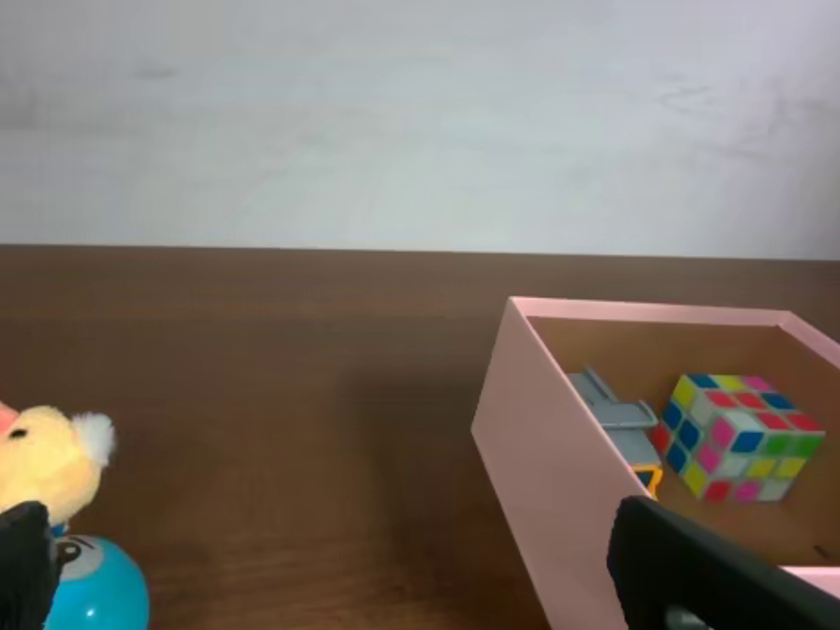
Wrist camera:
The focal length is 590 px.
The multicolour puzzle cube sideways from the fingers: how far?

23.1 centimetres right

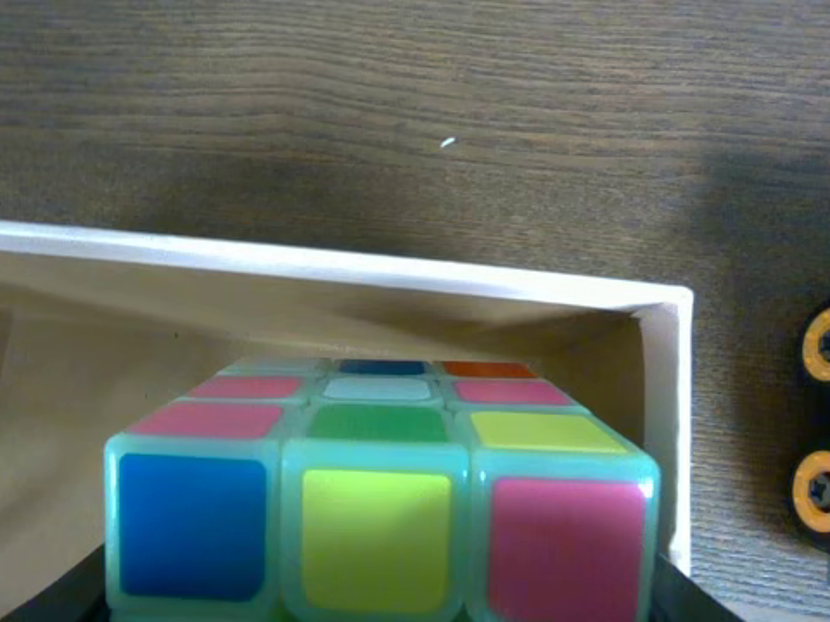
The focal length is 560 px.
The colourful puzzle cube seen at (191,465) sideways from the fingers: how far?

1.6 centimetres left

